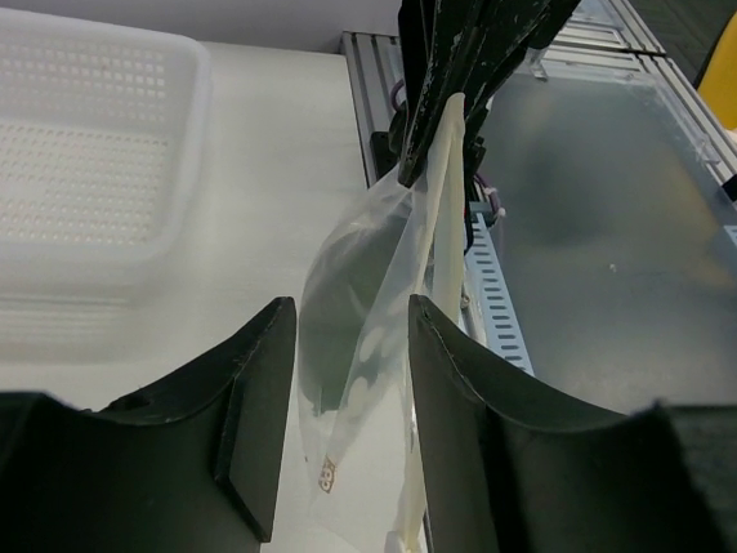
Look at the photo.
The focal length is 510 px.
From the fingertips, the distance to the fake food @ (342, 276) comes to 0.06 m.
